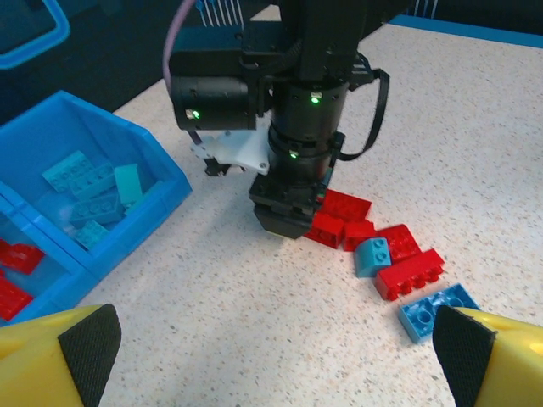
The arm's lateral step to align the jaws with the light blue brick seen at [104, 209] is 22.7 cm to the left.
The light blue brick seen at [104, 209] sits 43.3 cm from the camera.
